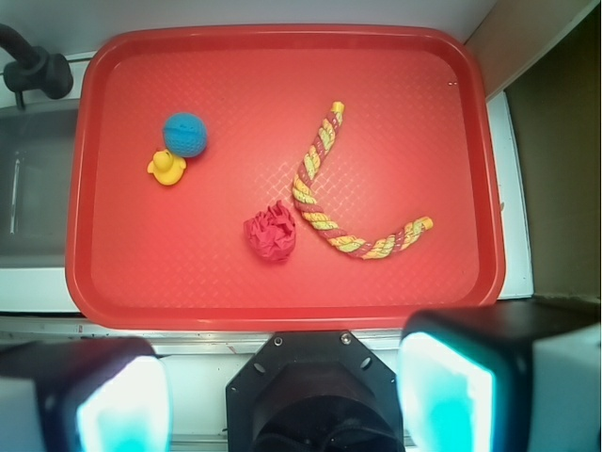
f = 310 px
Is the breadth of the tray smaller than 200 millimetres?

No

If I drew a straight line from the duck seen at (x=167, y=168) to the ball seen at (x=184, y=134), how long would it be, in mm?

About 35 millimetres

